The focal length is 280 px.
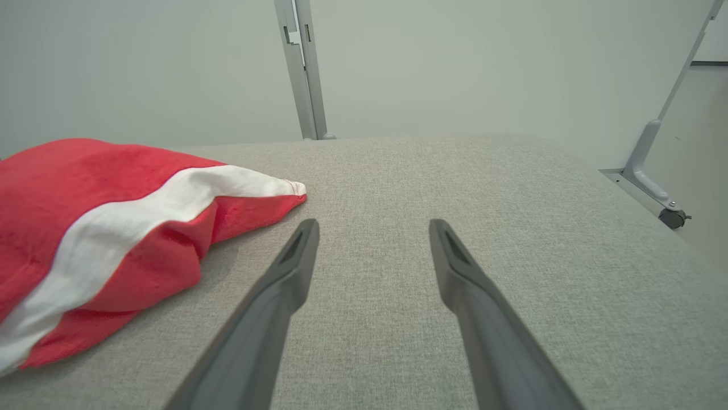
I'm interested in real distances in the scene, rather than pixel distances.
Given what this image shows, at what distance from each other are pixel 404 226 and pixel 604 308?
146mm

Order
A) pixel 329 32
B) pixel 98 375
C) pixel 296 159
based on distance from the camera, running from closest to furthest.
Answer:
pixel 98 375
pixel 296 159
pixel 329 32

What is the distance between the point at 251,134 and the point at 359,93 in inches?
11.66

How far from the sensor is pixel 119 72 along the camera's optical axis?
2.044ft

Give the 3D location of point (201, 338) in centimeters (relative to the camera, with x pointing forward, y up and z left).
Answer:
(17.5, -8.5, 10.2)

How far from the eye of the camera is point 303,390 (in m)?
0.150

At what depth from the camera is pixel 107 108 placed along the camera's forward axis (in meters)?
0.669

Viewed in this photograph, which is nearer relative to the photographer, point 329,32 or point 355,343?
point 355,343

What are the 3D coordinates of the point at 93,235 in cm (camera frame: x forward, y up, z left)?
(15.5, -1.8, 15.4)

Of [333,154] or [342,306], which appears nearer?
[342,306]

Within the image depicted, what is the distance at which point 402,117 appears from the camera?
72.0 centimetres

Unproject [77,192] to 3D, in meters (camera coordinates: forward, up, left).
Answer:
(0.166, 0.007, 0.176)

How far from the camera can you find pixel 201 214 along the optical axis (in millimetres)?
194

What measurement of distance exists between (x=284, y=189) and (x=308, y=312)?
115 millimetres

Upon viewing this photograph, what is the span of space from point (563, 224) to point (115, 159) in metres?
0.354

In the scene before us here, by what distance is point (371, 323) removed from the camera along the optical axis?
17.8 centimetres

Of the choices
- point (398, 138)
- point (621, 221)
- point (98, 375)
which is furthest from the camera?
point (398, 138)

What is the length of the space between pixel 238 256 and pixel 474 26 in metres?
0.664

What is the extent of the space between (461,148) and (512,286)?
0.223 meters

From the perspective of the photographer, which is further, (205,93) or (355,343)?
(205,93)

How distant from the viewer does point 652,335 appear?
15.8 cm

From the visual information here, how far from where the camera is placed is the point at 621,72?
657mm

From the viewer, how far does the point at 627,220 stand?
242mm
